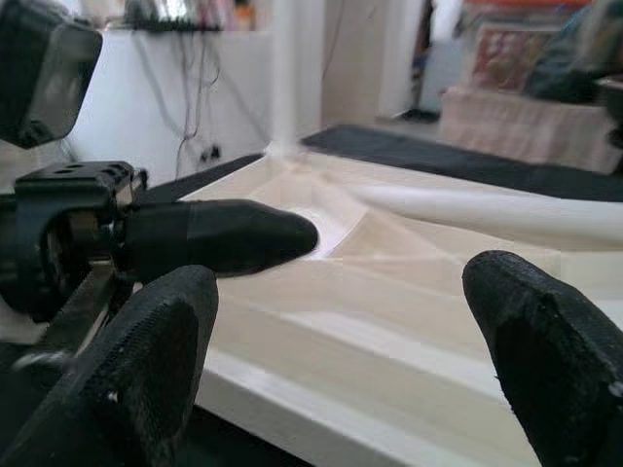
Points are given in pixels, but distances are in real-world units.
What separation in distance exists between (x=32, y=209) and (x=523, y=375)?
5.67 inches

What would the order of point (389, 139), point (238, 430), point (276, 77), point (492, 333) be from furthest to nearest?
point (389, 139)
point (276, 77)
point (238, 430)
point (492, 333)

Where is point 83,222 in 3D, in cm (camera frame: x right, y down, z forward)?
(-7.7, -0.2, 13.5)

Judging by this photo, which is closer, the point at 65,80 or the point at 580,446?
the point at 580,446

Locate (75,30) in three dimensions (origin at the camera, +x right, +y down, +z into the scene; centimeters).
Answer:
(-7.9, -6.6, 13.3)

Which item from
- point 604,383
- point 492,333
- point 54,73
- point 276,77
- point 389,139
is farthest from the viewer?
point 389,139

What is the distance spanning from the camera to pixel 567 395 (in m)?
0.064

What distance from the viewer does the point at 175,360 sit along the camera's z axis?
7.4cm

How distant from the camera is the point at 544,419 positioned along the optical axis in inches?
2.75

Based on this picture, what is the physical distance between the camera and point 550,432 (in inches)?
2.69

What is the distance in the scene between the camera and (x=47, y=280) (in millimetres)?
127

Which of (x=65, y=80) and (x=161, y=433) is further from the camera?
(x=65, y=80)

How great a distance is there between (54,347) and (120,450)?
0.193 ft

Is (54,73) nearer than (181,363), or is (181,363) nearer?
(181,363)

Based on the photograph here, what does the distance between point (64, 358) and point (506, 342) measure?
106 mm

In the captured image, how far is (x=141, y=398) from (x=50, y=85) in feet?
0.390

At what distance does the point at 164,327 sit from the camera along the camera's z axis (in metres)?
0.071

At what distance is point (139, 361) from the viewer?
64mm

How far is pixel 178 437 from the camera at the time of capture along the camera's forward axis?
0.073 m

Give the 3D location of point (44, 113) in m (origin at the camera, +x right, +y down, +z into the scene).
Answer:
(-0.091, -0.040, 0.136)

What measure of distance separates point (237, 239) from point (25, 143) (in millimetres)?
78

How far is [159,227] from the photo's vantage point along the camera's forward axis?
146 mm

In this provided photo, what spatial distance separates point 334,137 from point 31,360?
30.30 inches
